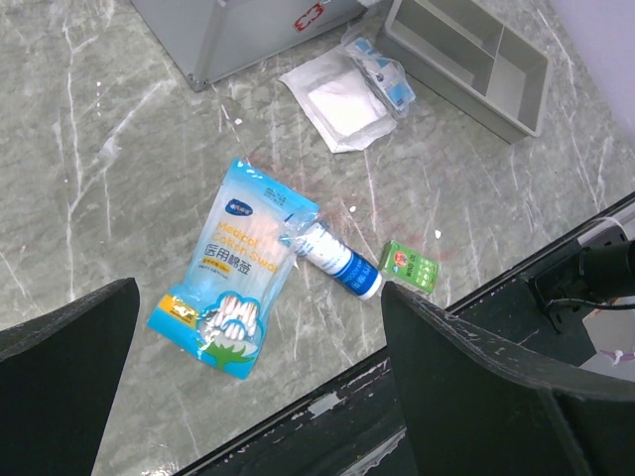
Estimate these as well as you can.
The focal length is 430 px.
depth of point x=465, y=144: 538 millimetres
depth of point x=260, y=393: 353 millimetres
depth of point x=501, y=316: 489 millimetres
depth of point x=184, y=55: 373 millimetres
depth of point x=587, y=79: 696 millimetres
